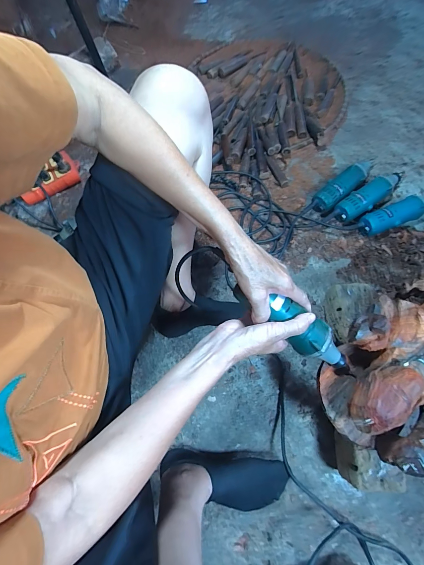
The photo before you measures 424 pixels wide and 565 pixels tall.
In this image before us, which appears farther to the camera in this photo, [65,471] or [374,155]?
[374,155]

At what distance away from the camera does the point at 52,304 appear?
27.8 centimetres

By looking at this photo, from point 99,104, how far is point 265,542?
686mm

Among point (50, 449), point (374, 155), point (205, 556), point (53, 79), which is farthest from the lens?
point (374, 155)

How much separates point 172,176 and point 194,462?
45.6 centimetres

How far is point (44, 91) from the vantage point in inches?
8.62

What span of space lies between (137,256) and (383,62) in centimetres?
111.0

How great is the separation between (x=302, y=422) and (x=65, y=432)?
1.454 ft

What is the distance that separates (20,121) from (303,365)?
58.5 centimetres

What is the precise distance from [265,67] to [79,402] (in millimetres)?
1086

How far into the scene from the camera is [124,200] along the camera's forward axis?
15.07 inches

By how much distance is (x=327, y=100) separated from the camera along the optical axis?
0.854 meters

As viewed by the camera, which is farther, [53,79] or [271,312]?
[271,312]

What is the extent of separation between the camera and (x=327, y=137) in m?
0.803

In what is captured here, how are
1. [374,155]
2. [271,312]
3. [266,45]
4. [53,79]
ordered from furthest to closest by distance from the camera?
[266,45] > [374,155] > [271,312] > [53,79]

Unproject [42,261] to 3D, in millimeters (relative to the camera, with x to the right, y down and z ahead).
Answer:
(-162, -20, 273)

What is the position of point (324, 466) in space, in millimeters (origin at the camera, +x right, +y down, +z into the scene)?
(208, 341, 530)

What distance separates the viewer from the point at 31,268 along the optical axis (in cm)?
25.6

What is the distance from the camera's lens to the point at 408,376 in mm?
368

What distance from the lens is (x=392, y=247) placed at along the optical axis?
67.6 cm

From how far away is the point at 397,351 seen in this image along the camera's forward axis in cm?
40.5

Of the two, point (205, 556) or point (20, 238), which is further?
point (205, 556)

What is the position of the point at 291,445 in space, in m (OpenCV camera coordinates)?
(0.152, 0.310, 0.546)
